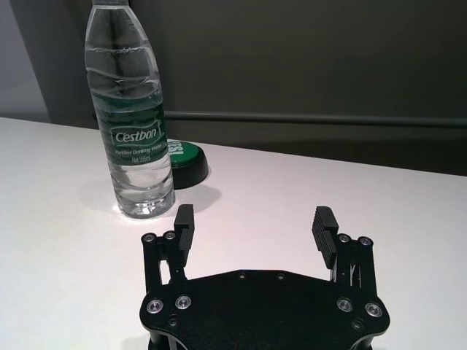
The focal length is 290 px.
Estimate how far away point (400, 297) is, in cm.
22.4
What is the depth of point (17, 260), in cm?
25.6
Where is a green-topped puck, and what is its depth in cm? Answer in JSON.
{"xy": [190, 169], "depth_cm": 36.3}
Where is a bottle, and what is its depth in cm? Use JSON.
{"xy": [124, 80], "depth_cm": 23.8}
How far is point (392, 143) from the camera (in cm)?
87.8
